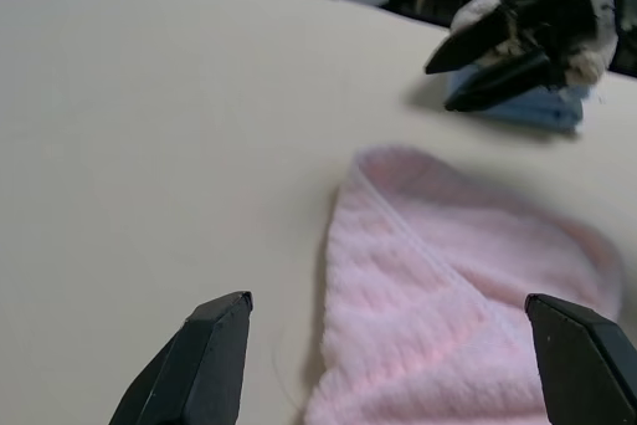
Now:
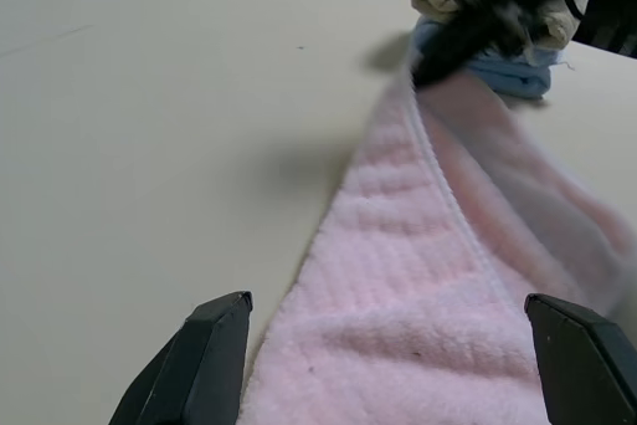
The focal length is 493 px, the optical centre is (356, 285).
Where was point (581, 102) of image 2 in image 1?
[617, 130]
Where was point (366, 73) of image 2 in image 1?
[406, 111]
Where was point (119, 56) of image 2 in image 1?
[176, 102]
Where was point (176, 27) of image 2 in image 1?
[226, 71]
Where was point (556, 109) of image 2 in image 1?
[589, 140]
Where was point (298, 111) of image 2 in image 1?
[345, 149]
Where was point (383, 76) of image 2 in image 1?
[423, 114]
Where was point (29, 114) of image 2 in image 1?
[101, 163]
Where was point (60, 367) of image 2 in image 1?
hidden
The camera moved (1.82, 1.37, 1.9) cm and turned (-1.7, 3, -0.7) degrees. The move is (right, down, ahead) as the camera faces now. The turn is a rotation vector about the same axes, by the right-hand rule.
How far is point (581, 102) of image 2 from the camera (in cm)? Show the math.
In image 1: (617, 130)
Lens distortion: small
Without the rotation = (617, 130) rotated by (1.7, -3, 0.7) degrees = (589, 121)
Shift in y = 121 − 102 = 19 px
Pixels from centre = 121 − 285 = -164 px
Depth = (focal length × move down − pixels from centre × move ahead) / shift = (493 × 1.37 − (-164) × 1.9) / 19 = (675.41 − (-311.6)) / 19 = 987.01 / 19 = 51.9 cm
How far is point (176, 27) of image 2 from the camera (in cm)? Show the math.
In image 1: (226, 71)
Lens distortion: small
Without the rotation = (226, 71) rotated by (1.7, -3, 0.7) degrees = (199, 48)
Shift in x = 199 − 176 = 23 px
Pixels from centre = 199 − 356 = -157 px
Depth = (focal length × move right − pixels from centre × move ahead) / shift = (493 × 1.82 − (-157) × 1.9) / 23 = (897.26 − (-298.3)) / 23 = 1195.56 / 23 = 52.0 cm
